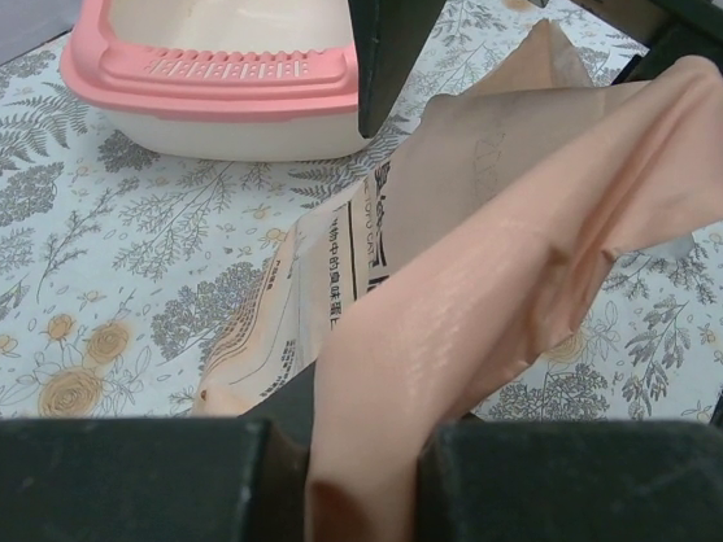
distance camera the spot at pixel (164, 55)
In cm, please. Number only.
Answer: 39.3
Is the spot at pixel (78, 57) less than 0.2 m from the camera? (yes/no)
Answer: no
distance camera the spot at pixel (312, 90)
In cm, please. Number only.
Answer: 36.6
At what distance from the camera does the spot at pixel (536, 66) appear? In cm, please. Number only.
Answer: 14.3
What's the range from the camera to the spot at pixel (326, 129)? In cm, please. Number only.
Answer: 39.4
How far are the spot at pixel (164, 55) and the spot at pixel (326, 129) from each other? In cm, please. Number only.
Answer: 13.7
